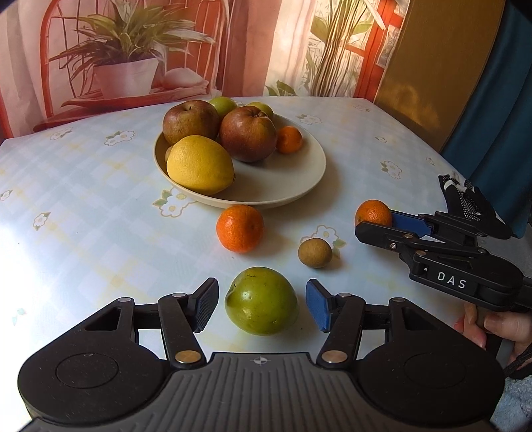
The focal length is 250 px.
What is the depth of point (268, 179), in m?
0.27
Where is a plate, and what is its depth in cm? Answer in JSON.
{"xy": [272, 182], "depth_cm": 26.6}
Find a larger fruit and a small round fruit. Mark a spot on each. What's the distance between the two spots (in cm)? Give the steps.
Larger fruit: at (261, 300), depth ~ 14.0 cm
Small round fruit: at (315, 252), depth ~ 19.4 cm
Difference in the image plane ~ 4.8 cm
Depth difference = 19.4 - 14.0 = 5.4 cm
Straight-line distance = sqrt(difference in the image plane**2 + depth difference**2) = sqrt(4.8**2 + 5.4**2) = 7.2 cm
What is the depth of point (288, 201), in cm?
22.3
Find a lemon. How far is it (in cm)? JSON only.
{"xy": [198, 164], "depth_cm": 20.1}
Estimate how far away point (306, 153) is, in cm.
29.7
